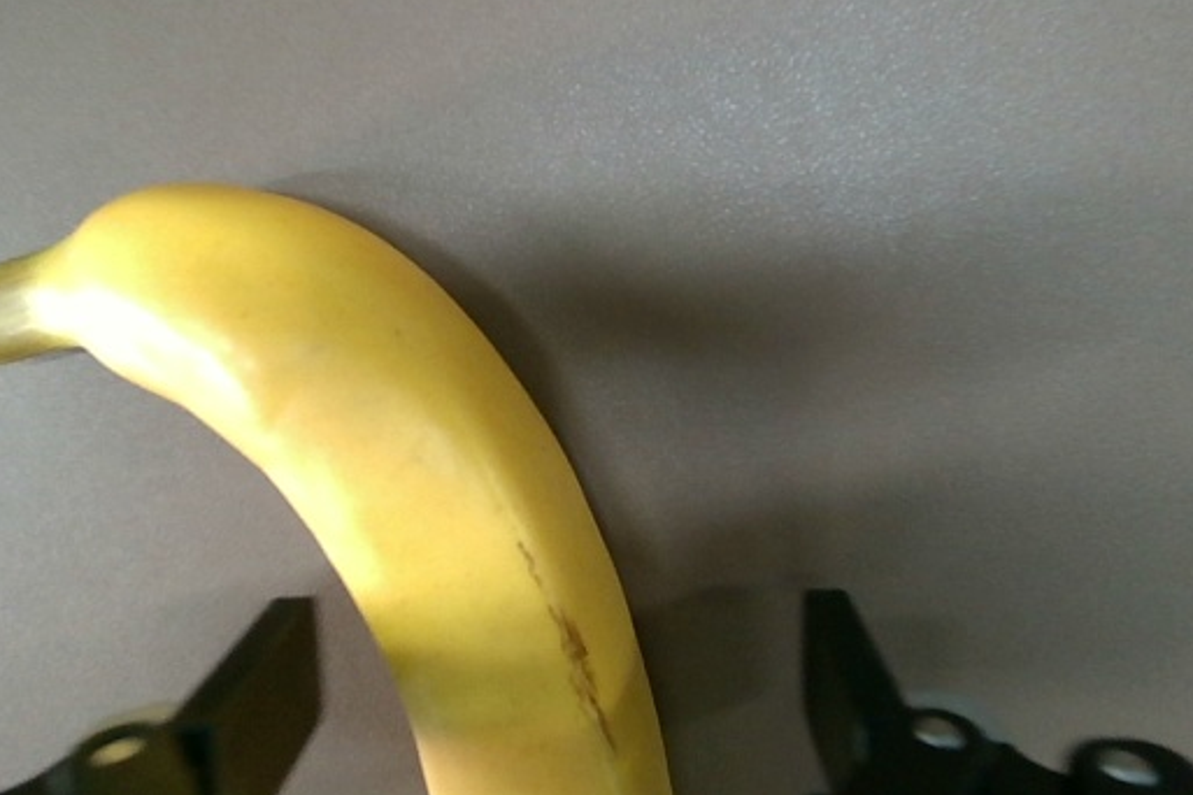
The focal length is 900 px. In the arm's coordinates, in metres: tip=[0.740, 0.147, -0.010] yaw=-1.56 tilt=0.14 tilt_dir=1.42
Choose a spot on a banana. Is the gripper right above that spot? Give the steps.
Banana: at (249, 305)
Spot straight below the gripper: (564, 620)
Error right in the image ~ -0.037 m
Error up in the image ~ 0.061 m
Image right, in the arm's axes = (cos(yaw), sin(yaw)) = (cos(-1.56), sin(-1.56)) = (0.011, -1.000)
Image up, in the arm's axes = (-sin(yaw), cos(yaw)) = (1.000, 0.011)
Move = error right * image right + error up * image up = -0.037 * (0.011, -1.000) + 0.061 * (1.000, 0.011) = (0.061, 0.038) m
Goal = tip + move = (0.740, 0.147) + (0.061, 0.038) = (0.801, 0.185) m
Length of the move = sqrt(0.061**2 + 0.038**2) = 0.072 m
Lined up (within 0.02 m)? 0.072 >= 0.02, so no
